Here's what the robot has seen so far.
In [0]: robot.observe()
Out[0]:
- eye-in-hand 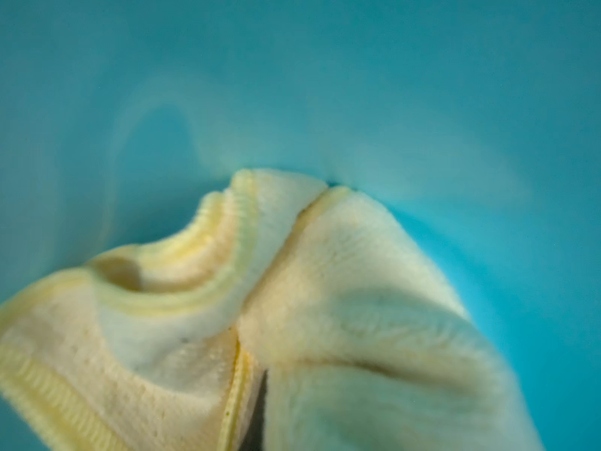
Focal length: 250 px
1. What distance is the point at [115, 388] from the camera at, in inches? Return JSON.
{"value_in": 3.1}
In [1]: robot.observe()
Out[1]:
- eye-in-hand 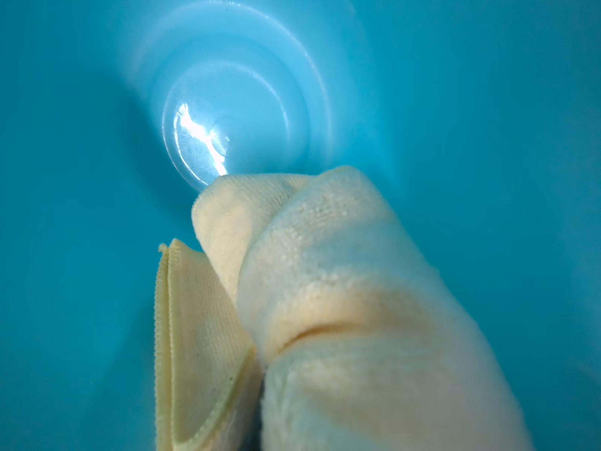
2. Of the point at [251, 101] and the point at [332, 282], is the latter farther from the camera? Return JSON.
{"value": false}
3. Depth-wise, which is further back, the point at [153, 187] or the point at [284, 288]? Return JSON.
{"value": "point at [153, 187]"}
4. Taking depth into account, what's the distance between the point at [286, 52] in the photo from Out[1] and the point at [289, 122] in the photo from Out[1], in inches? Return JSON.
{"value_in": 1.7}
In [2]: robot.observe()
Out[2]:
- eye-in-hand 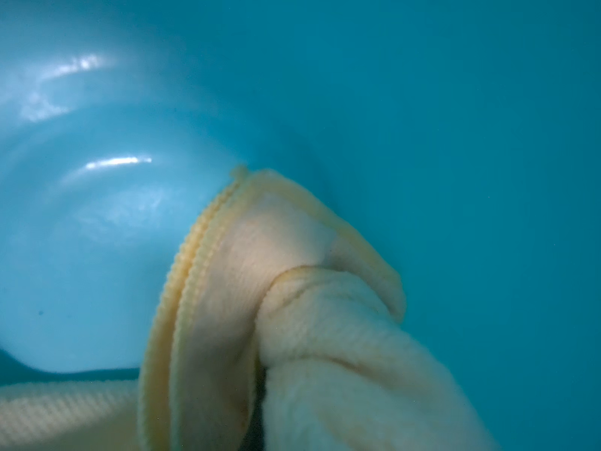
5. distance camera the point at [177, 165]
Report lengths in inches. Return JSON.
{"value_in": 2.8}
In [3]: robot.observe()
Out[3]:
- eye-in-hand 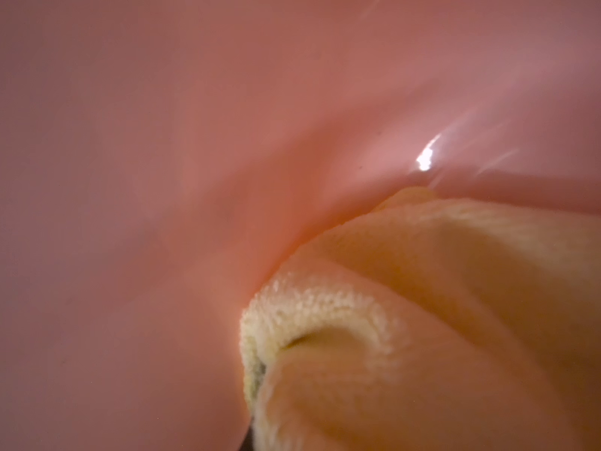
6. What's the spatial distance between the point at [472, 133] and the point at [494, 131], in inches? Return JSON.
{"value_in": 0.2}
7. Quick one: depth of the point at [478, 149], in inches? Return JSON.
{"value_in": 2.6}
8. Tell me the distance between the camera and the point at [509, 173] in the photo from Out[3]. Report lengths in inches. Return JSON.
{"value_in": 2.6}
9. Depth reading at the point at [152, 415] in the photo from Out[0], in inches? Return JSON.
{"value_in": 3.4}
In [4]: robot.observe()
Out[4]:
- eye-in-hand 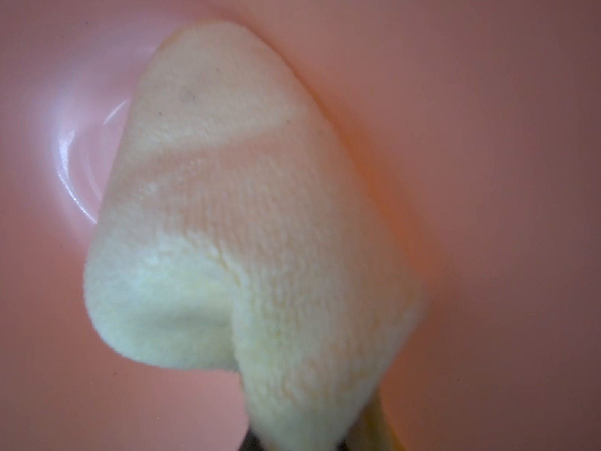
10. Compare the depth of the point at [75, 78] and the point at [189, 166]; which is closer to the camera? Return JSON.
{"value": "point at [189, 166]"}
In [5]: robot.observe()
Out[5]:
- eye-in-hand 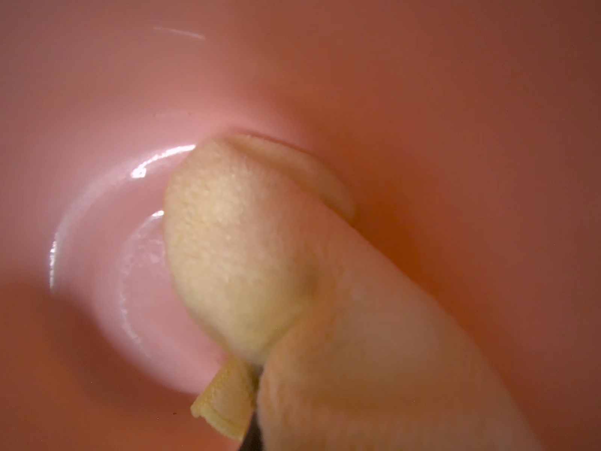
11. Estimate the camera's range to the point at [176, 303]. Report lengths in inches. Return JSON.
{"value_in": 4.9}
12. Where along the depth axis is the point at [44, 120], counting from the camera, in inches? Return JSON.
{"value_in": 3.3}
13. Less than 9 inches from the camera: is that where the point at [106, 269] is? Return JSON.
{"value": true}
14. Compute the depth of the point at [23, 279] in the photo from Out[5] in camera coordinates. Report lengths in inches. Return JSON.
{"value_in": 3.8}
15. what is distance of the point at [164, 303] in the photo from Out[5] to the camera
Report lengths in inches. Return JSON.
{"value_in": 4.8}
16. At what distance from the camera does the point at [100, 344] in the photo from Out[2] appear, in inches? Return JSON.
{"value_in": 3.1}
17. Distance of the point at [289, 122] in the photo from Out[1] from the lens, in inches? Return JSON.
{"value_in": 7.5}
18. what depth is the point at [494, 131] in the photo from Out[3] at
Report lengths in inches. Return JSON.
{"value_in": 2.6}
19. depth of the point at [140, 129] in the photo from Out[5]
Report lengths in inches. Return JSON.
{"value_in": 3.9}
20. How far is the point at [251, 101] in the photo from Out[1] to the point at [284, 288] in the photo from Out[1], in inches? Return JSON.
{"value_in": 5.9}
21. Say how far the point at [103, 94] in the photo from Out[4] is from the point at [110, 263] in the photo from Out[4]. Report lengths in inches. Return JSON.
{"value_in": 3.5}
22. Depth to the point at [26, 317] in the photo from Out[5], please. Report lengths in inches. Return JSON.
{"value_in": 3.9}
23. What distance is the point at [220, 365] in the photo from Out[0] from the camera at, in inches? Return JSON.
{"value_in": 3.6}
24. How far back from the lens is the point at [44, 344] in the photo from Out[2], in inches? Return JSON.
{"value_in": 3.0}
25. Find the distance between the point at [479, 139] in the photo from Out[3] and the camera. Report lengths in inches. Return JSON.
{"value_in": 2.6}
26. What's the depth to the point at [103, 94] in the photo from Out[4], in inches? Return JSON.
{"value_in": 4.3}
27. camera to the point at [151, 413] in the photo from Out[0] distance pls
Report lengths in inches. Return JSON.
{"value_in": 3.4}
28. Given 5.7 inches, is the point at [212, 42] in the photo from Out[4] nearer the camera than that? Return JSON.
{"value": true}
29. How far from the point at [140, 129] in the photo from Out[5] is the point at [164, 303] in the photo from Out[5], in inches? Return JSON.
{"value_in": 3.0}
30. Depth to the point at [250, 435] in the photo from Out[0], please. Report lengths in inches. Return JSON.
{"value_in": 3.5}
